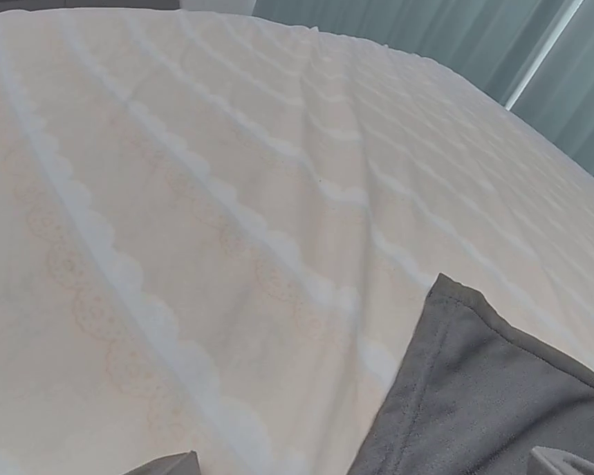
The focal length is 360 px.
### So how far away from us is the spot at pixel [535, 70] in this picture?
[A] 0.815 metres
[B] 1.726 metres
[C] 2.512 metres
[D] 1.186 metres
[D]

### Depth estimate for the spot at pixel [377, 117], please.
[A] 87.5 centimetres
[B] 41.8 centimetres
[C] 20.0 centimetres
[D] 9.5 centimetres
[B]

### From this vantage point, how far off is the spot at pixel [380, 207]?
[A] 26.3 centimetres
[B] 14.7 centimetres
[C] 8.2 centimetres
[A]

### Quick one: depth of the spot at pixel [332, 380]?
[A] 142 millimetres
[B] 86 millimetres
[A]

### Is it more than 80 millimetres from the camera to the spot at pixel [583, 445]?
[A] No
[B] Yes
[B]

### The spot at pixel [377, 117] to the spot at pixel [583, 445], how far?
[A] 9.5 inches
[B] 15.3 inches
[B]

